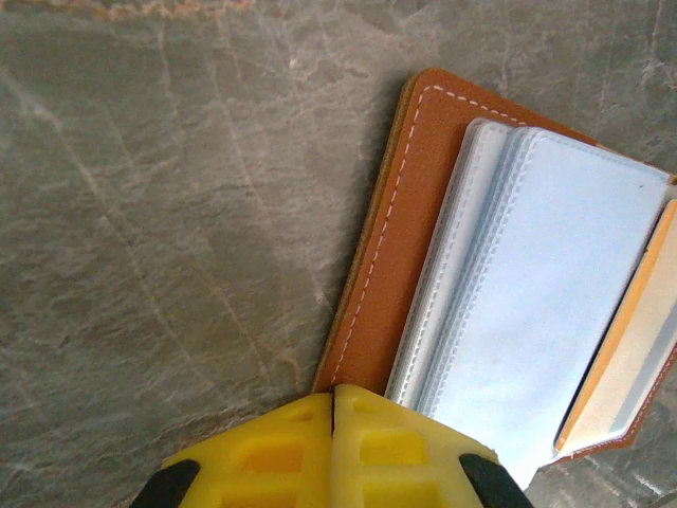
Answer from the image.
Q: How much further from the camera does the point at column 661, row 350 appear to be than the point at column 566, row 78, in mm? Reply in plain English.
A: The point at column 661, row 350 is 56 millimeters farther back.
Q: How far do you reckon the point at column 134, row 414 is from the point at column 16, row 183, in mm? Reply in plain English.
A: About 44 millimeters, straight-line.
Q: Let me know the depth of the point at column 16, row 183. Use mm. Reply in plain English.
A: Estimated at 56 millimeters.
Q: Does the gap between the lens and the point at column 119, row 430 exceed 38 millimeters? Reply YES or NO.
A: YES
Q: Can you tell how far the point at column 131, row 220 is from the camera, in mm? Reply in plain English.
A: It's 64 millimeters away.
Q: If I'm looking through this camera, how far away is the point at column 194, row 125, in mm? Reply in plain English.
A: The camera is 63 millimeters from the point at column 194, row 125.
